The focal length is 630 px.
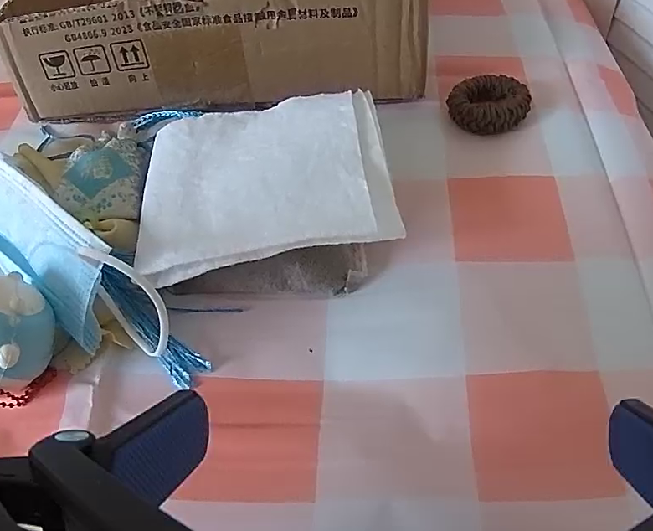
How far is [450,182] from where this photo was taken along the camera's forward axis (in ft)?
1.02

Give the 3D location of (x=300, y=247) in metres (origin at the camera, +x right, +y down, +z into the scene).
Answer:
(-0.011, -0.008, 0.269)

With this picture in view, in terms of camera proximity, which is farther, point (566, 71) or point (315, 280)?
point (566, 71)

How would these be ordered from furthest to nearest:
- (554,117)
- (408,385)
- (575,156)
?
(554,117) > (575,156) > (408,385)

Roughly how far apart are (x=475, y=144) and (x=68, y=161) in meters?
0.22

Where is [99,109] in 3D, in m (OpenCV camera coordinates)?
(-0.142, -0.094, 0.358)

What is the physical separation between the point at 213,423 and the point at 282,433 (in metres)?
0.03

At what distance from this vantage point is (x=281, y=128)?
285 mm

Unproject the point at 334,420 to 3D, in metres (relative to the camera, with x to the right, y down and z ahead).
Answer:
(0.002, 0.059, 0.236)

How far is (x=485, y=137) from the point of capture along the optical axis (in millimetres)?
328

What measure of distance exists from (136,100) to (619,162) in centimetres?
28.0

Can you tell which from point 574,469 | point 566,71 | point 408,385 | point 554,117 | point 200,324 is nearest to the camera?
point 574,469

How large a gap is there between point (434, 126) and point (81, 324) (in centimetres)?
21.2

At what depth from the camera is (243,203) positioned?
0.849 ft

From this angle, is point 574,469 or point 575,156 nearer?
point 574,469

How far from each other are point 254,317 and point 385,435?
79 mm

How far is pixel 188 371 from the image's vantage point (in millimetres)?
254

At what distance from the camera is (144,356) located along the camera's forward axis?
25.9 cm

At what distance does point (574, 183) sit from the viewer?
11.92 inches

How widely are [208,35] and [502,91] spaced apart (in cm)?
16.8

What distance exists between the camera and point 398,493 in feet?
0.70

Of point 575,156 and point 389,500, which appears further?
point 575,156

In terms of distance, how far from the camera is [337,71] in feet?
1.08
